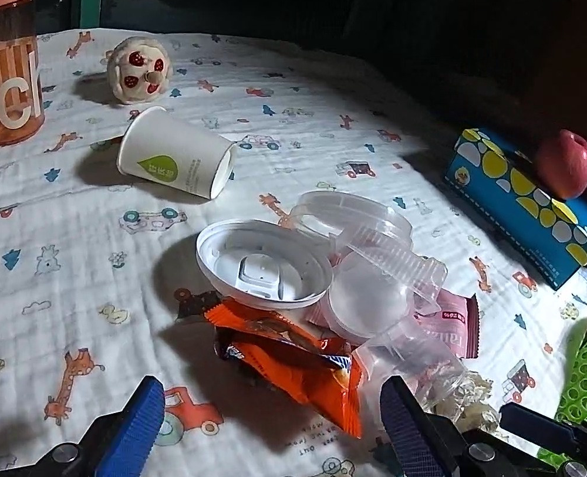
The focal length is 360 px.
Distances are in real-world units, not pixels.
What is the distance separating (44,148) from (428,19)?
794 millimetres

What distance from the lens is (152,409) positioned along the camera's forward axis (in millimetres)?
98

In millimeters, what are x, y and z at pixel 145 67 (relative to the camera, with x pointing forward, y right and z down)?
(367, -167, -207)

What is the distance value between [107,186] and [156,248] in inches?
3.51

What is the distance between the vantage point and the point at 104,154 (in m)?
0.321

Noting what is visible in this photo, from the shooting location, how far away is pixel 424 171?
18.58 inches

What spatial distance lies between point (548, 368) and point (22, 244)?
0.477 meters

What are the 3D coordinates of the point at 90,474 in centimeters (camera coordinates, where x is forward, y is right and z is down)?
(5.9, -4.6, 5.2)

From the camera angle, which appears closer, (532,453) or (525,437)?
(525,437)

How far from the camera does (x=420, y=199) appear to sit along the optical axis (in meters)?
0.412

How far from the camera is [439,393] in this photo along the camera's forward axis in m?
0.177

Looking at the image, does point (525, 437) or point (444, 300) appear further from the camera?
point (444, 300)

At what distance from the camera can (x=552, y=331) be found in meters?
0.310

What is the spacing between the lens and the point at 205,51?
586 millimetres

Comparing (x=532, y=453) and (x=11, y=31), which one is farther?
(x=11, y=31)

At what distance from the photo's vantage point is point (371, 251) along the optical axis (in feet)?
0.746

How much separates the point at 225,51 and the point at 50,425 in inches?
25.46
